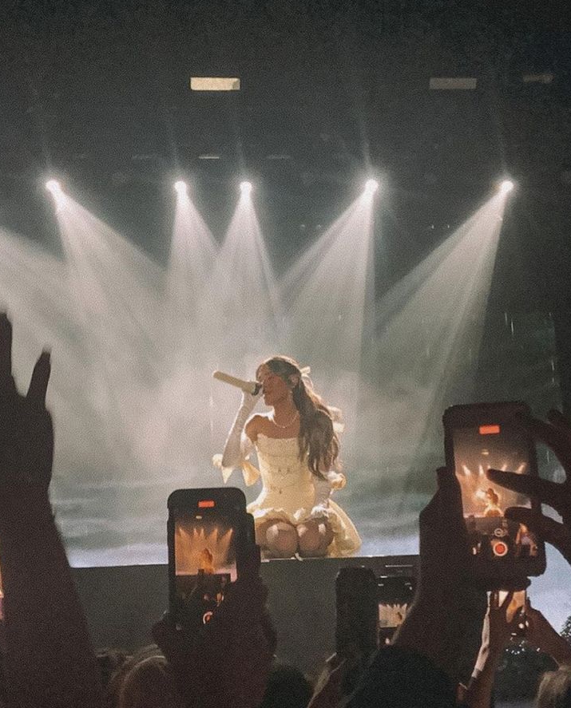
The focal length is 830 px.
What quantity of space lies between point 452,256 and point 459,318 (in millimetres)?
475

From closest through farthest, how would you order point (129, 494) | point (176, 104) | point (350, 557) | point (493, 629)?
point (493, 629)
point (350, 557)
point (176, 104)
point (129, 494)

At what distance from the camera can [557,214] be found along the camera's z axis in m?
5.31

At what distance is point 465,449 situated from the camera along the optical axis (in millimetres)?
1422

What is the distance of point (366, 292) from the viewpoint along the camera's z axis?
247 inches

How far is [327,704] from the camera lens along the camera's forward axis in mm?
1233

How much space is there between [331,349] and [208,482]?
1.33 meters

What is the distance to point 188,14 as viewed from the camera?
3888 mm

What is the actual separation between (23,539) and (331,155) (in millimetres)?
5069

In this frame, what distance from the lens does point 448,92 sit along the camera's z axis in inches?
189

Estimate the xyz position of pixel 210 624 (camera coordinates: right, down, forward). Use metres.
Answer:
(-0.07, 0.24, 0.73)

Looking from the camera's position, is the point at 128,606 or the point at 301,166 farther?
the point at 301,166

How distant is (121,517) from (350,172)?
2.84 metres

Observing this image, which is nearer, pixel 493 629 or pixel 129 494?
pixel 493 629

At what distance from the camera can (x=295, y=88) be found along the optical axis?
15.3 ft

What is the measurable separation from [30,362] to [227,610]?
215 inches

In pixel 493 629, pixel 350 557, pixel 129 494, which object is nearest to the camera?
pixel 493 629

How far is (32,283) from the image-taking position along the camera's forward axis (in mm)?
5994

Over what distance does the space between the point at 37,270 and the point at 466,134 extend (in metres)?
3.15

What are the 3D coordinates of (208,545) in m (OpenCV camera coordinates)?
(-0.14, 0.36, 1.54)

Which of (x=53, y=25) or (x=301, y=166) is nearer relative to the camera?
(x=53, y=25)

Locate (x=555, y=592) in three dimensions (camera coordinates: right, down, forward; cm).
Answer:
(183, 162, 560)

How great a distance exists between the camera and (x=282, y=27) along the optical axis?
400 centimetres
